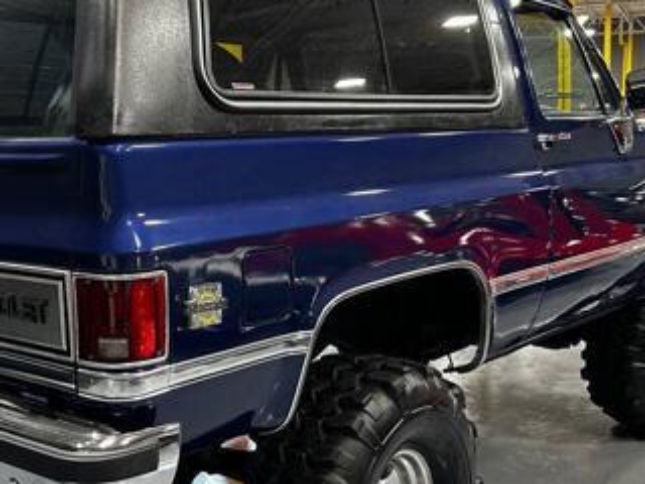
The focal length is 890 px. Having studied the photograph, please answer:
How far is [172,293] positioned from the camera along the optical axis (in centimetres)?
192

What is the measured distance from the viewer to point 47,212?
6.34ft

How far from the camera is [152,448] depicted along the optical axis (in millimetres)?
1878

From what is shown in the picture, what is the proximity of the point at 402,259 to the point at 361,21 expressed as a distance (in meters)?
0.74

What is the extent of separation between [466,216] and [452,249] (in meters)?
0.12

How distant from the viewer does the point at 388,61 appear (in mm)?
2763

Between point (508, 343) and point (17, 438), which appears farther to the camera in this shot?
point (508, 343)

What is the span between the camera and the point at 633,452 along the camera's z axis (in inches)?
168

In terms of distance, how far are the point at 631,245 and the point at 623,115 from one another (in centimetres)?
54

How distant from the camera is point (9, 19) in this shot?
2.27 metres

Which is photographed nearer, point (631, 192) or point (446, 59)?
point (446, 59)

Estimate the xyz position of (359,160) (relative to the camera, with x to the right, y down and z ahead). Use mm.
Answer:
(100, -223, 2481)

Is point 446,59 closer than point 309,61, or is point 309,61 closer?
point 309,61

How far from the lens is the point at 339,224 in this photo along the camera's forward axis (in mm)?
2319

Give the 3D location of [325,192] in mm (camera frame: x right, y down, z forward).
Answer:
(6, -128, 2349)

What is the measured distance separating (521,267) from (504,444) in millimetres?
1623

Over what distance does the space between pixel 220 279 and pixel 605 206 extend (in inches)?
82.6

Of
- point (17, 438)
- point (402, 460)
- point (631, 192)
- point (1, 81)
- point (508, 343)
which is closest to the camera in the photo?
point (17, 438)

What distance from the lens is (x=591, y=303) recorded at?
370 centimetres

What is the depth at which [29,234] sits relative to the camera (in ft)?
6.40

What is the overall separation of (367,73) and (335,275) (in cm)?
70

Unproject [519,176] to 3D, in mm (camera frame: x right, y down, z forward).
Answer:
(663, -220, 3106)

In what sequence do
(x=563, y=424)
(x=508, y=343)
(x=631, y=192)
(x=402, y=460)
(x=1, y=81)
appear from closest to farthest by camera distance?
(x=1, y=81) < (x=402, y=460) < (x=508, y=343) < (x=631, y=192) < (x=563, y=424)
